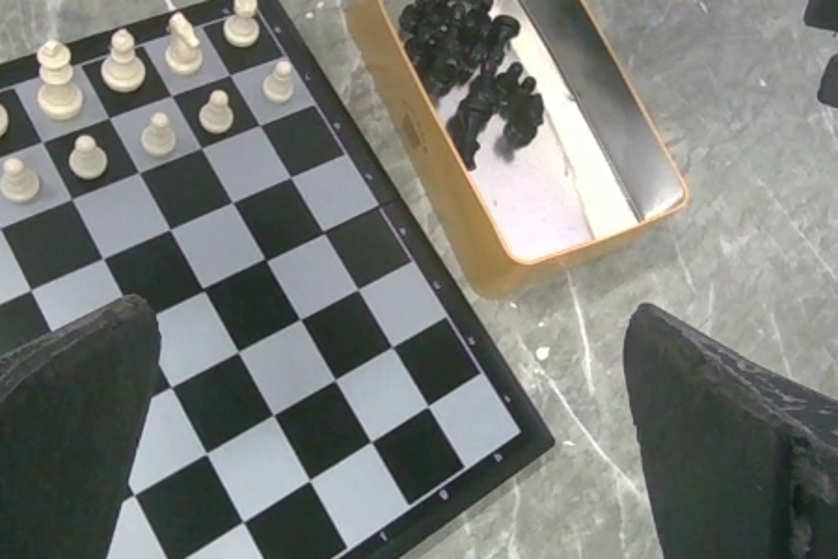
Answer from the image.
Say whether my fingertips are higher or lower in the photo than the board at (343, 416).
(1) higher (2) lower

1

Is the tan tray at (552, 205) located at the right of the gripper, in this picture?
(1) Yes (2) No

1

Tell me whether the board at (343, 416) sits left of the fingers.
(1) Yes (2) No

1

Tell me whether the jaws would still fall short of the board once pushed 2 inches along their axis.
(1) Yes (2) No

1

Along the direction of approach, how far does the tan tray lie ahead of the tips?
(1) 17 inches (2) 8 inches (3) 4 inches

2

